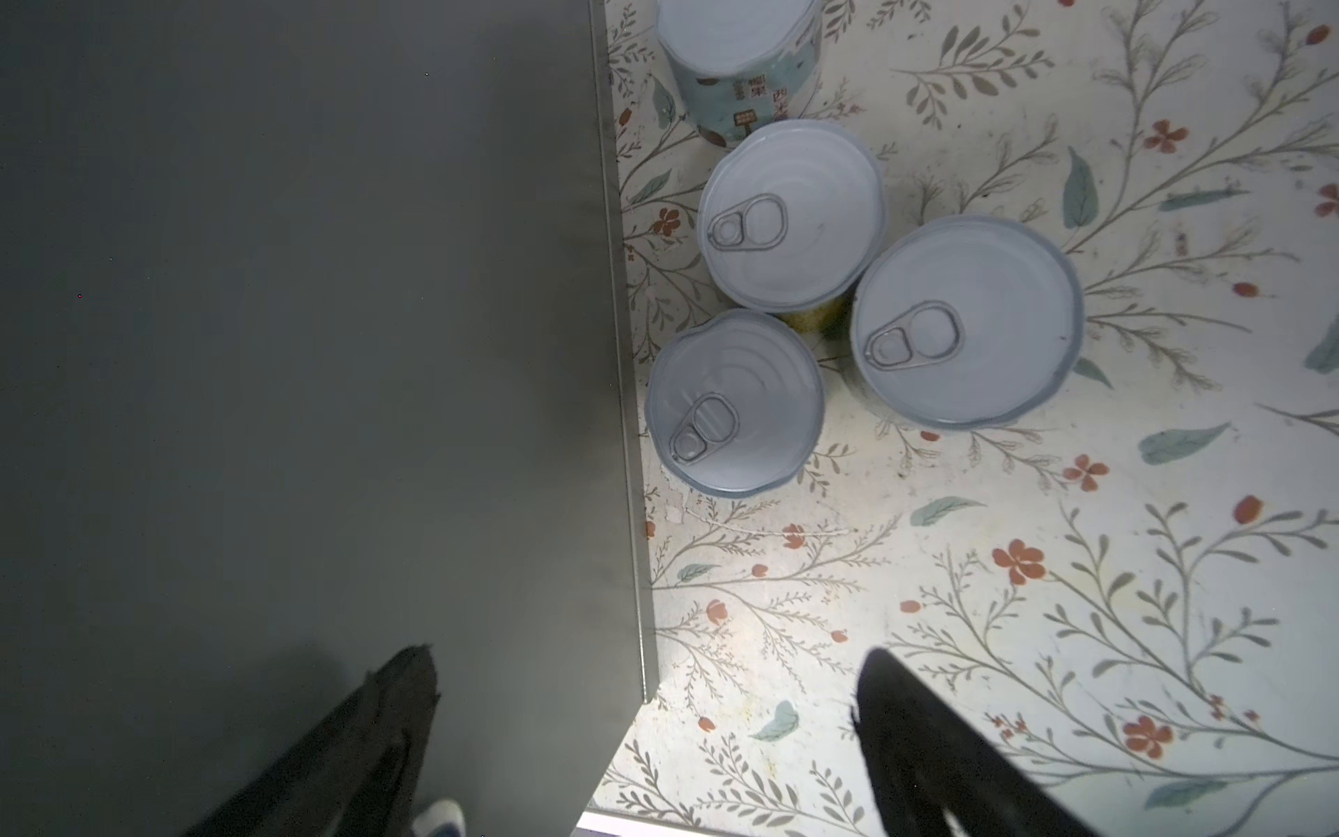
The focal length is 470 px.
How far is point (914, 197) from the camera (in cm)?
23.5
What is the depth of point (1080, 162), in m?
0.214
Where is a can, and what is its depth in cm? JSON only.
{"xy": [741, 47], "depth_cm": 20.4}
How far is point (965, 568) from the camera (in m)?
0.221
